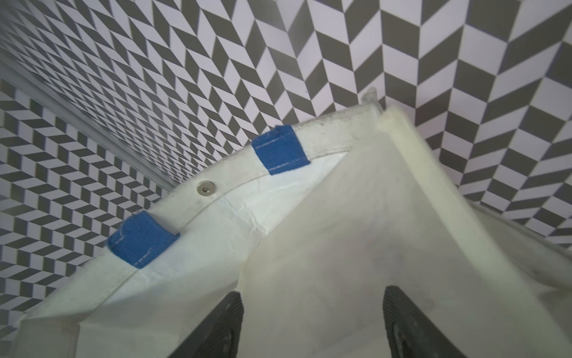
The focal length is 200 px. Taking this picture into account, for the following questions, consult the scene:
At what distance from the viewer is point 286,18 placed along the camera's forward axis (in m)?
0.153

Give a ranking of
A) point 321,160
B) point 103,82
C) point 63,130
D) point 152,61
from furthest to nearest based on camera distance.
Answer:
point 63,130 → point 103,82 → point 152,61 → point 321,160

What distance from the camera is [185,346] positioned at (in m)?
0.064

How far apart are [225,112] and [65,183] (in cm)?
49.1

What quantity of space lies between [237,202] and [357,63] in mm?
150

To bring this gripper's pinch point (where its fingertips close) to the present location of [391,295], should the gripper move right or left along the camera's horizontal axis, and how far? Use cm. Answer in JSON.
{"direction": "right", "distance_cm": 3.3}

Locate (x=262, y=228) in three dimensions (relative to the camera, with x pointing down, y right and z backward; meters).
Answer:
(0.042, -0.037, -0.210)

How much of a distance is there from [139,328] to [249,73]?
252 millimetres

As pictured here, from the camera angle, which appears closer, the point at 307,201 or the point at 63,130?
the point at 307,201

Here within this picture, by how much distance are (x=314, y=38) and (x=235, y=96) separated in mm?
117

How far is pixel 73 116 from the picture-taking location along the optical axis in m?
0.437

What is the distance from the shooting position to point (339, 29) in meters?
0.147

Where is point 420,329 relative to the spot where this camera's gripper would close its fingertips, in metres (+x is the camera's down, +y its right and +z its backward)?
(-0.008, 0.034, 0.030)

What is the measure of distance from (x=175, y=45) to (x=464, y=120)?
286 mm

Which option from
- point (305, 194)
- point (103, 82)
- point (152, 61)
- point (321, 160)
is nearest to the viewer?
point (321, 160)

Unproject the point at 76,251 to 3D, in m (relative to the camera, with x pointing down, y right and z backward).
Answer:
(0.148, -0.541, -0.484)

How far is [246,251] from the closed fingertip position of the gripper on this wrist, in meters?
0.141

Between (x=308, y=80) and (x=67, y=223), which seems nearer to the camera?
(x=308, y=80)

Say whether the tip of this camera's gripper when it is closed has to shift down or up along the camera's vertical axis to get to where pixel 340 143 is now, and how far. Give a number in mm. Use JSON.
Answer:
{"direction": "up", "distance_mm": 81}

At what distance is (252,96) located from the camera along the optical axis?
22.6 centimetres

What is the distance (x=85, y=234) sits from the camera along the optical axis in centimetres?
49.5

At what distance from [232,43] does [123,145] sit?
1.652ft

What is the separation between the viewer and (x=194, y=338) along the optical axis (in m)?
0.067

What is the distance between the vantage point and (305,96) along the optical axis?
201 mm

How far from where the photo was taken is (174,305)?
20.1 cm

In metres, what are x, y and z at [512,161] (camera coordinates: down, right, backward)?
(-0.021, 0.192, -0.178)

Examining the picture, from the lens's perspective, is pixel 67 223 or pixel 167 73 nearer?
pixel 167 73
